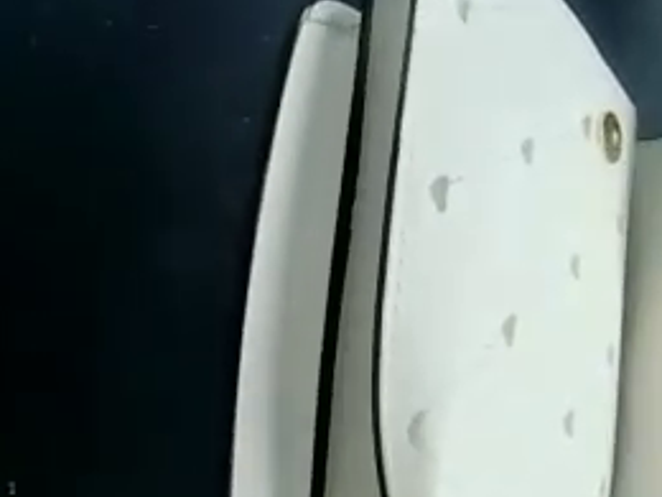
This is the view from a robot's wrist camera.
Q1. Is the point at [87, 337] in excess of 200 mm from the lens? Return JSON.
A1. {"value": false}

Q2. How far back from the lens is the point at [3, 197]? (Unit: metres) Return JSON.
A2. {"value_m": 0.109}

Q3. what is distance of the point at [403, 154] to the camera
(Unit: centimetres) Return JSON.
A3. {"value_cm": 11.1}

